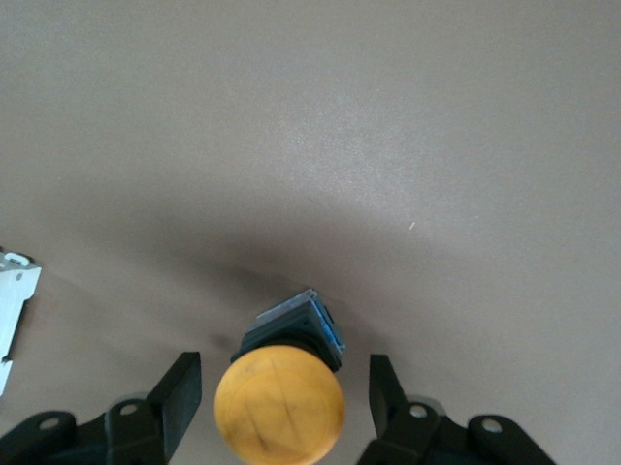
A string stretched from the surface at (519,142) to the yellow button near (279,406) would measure 15.7 cm.
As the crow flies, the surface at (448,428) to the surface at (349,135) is 12.6 cm.
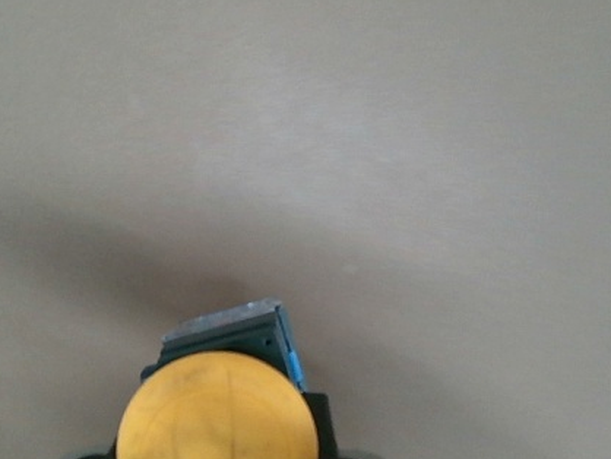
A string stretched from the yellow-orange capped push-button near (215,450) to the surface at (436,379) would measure 14.3 cm.
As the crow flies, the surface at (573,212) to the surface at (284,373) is 14.8 cm.
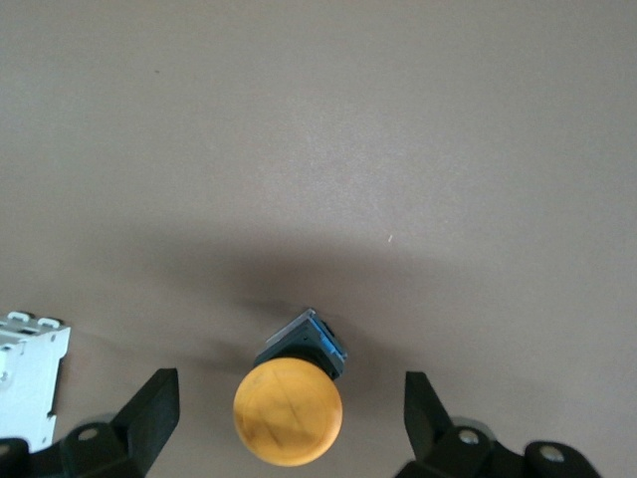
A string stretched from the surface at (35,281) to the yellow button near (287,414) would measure 17.1 cm.
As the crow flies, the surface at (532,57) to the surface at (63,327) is 29.2 cm.
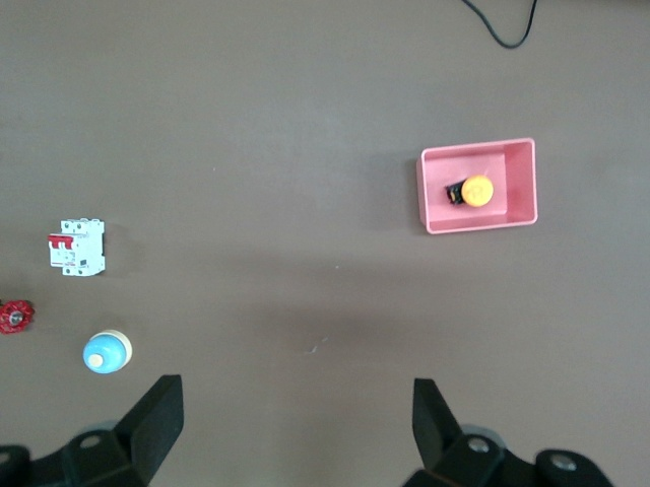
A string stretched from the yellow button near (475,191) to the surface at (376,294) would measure 20.8 cm.
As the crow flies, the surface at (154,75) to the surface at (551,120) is 57.0 cm.
